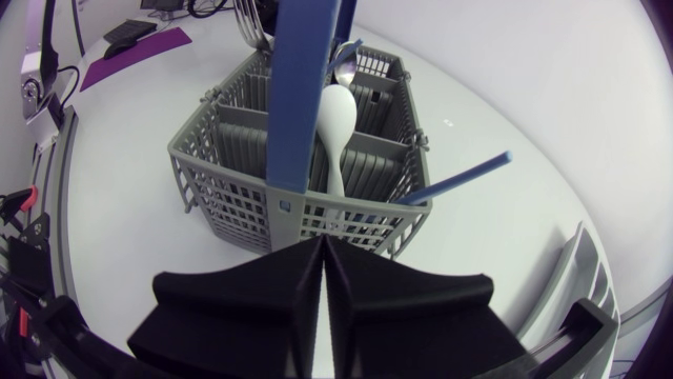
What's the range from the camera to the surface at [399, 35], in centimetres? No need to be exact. From where the picture was taken, the surface at [399, 35] is about 65 centimetres away.
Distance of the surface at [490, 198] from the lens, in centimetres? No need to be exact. The z-distance from the camera to the surface at [490, 198] is 30 centimetres.
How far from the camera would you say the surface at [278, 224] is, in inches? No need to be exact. Seen from the camera, the surface at [278, 224] lies at a depth of 6 inches.
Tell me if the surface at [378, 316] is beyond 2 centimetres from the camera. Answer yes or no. Yes.
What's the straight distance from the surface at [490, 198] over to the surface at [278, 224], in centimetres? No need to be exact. distance from the surface at [490, 198] to the surface at [278, 224] is roughly 32 centimetres
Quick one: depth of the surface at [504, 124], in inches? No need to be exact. The distance from the camera to the surface at [504, 124] is 19 inches.
